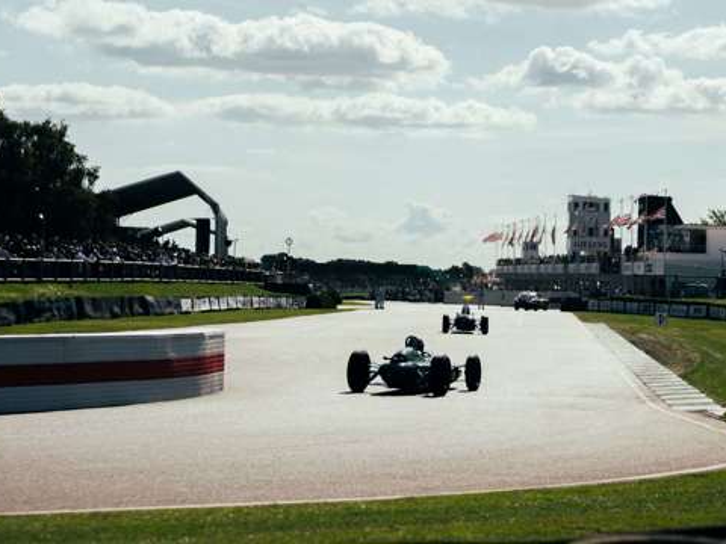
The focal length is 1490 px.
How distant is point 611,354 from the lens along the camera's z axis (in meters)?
44.0

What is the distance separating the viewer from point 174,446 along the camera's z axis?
1836 centimetres

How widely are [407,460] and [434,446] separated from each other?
159cm

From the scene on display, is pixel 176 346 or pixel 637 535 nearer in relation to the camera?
pixel 637 535

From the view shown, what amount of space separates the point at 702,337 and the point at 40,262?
82.3 feet

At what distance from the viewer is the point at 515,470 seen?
16837mm

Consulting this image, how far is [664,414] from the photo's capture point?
80.3ft

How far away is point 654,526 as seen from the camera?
11813 millimetres

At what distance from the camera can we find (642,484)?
15500 mm

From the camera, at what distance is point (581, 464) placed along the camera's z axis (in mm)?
17535

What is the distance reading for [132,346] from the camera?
24156mm

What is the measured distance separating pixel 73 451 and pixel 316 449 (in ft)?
9.71

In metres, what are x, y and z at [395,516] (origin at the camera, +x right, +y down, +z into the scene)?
(0.28, 2.07, 12.64)

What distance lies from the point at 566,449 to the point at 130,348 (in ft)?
26.8

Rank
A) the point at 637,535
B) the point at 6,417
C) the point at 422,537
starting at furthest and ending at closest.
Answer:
the point at 6,417 → the point at 422,537 → the point at 637,535

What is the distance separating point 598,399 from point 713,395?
3314 millimetres

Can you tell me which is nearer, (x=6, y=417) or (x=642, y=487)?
(x=642, y=487)

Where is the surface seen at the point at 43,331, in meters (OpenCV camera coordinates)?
(-8.83, 1.65, 41.07)

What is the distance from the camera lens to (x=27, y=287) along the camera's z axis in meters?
49.8

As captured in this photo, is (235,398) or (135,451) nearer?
(135,451)

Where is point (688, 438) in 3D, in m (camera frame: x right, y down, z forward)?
(4.51, 2.31, 20.70)

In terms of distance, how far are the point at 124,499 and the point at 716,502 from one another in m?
5.45

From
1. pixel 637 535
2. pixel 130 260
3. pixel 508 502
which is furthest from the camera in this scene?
pixel 130 260
